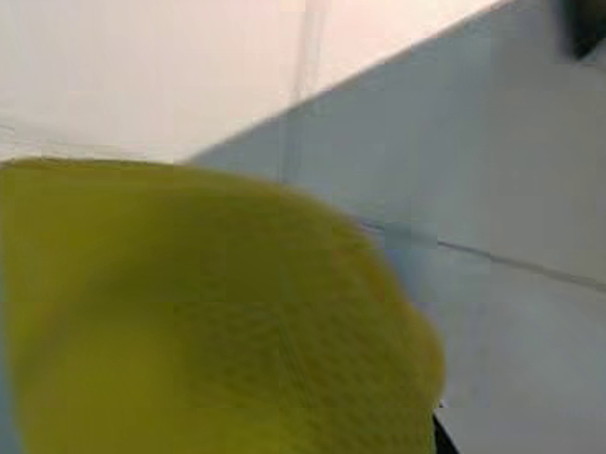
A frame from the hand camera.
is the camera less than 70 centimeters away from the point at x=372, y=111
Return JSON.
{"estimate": false}
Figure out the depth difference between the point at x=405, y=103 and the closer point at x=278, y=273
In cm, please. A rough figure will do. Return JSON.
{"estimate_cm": 83}
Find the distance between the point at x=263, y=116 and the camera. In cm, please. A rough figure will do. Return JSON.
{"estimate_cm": 84}
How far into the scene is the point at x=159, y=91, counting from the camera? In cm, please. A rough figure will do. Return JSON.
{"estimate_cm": 81}
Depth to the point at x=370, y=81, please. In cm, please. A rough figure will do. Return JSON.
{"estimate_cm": 90}
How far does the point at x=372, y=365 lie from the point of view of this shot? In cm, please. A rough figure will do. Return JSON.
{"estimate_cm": 7}
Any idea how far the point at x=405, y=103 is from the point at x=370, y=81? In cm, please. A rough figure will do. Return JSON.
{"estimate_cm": 5}
